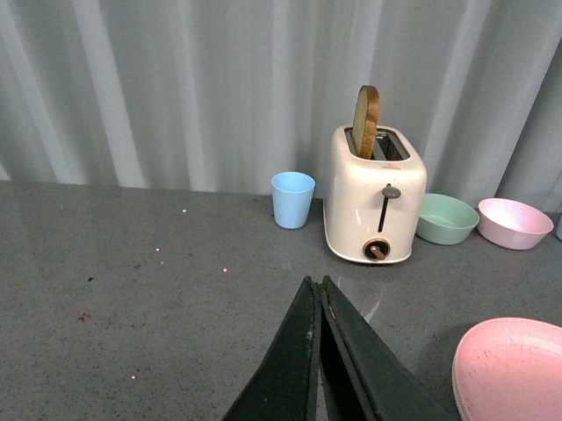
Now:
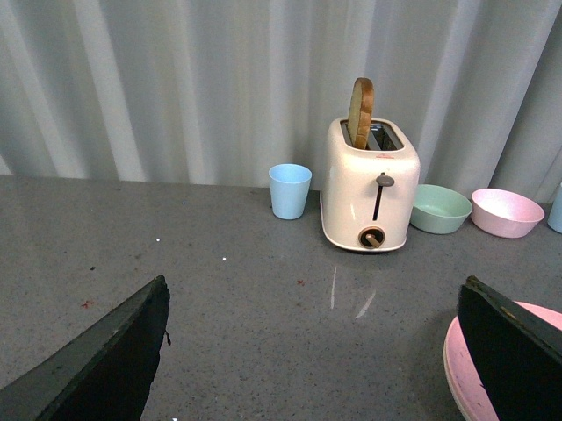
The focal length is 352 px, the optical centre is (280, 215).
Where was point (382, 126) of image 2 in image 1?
[387, 134]
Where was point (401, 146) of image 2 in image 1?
[407, 155]
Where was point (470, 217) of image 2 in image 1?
[476, 228]
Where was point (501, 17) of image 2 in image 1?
[510, 23]
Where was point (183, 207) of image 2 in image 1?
[184, 215]
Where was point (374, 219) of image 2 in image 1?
[379, 231]
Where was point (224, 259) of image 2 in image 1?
[225, 270]
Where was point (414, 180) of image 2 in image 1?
[421, 191]
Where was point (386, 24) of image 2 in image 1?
[392, 31]
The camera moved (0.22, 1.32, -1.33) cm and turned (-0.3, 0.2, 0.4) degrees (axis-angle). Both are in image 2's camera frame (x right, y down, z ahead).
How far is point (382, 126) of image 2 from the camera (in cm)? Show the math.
In image 1: (387, 134)
Lens distortion: small
Corrected for the turn = (387, 134) rotated by (0.3, -0.2, -0.4) degrees = (385, 131)
Disparity in y = 131 - 126 = 5 px, too small to triangulate
Estimated depth ≈ 67.4 cm
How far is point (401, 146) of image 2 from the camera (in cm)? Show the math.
In image 1: (407, 155)
Lens distortion: small
Corrected for the turn = (407, 155) rotated by (0.3, -0.2, -0.4) degrees = (405, 152)
Disparity in y = 152 - 146 = 6 px, too small to triangulate
Estimated depth ≈ 56.2 cm
